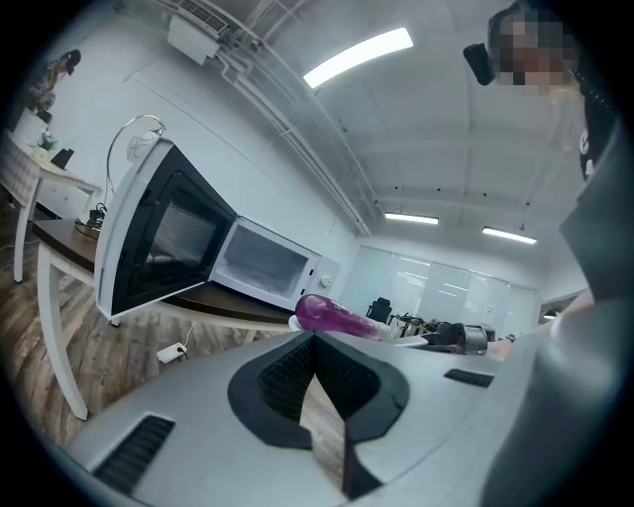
[INFO] microwave position in the image: <264, 264>
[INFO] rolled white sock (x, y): no rolled white sock in this image
